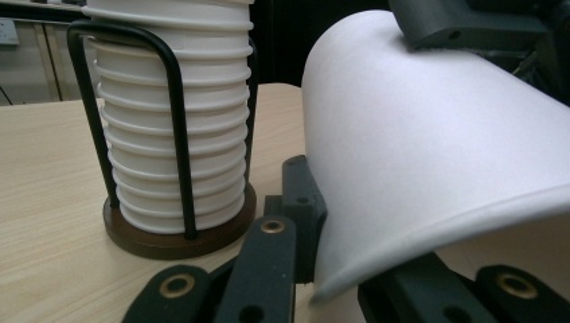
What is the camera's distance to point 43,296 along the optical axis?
149mm

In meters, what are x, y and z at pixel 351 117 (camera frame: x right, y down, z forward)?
(0.020, -0.013, 0.087)

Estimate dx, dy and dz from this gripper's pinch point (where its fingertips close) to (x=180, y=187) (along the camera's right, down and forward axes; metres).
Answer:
(-0.068, 0.007, 0.050)

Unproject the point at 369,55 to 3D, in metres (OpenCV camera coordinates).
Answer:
(0.028, -0.036, 0.098)

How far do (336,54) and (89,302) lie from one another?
0.171m

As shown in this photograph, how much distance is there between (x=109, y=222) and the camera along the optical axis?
186 millimetres

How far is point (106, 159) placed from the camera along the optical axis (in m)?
0.182

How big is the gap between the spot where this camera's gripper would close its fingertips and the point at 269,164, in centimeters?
19.4

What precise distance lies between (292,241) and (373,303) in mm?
24

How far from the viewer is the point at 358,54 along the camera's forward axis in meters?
0.103

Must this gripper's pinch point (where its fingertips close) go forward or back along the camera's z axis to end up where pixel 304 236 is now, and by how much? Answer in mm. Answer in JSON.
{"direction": "back", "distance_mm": 34}

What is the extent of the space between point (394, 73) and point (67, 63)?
5.334 ft

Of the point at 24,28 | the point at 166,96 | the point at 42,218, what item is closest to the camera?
the point at 166,96

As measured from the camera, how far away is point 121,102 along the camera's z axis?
0.146 m

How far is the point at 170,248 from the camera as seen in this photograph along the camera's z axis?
6.81 inches

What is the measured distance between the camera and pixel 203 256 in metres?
0.184

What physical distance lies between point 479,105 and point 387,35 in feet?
0.168

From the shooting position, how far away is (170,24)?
130mm

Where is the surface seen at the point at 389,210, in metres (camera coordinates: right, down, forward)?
(0.023, 0.011, 0.064)

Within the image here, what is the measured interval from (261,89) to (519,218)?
58.4 cm

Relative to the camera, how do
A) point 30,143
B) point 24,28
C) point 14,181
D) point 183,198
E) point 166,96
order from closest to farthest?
1. point 166,96
2. point 183,198
3. point 14,181
4. point 30,143
5. point 24,28

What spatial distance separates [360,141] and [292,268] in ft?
0.129

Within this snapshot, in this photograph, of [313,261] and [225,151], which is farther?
[225,151]

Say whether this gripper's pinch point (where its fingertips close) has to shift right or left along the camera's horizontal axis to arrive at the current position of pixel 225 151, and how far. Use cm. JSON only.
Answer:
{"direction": "left", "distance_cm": 4.6}

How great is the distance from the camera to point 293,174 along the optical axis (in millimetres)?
95

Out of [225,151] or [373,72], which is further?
[225,151]

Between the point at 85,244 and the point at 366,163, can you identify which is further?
the point at 85,244
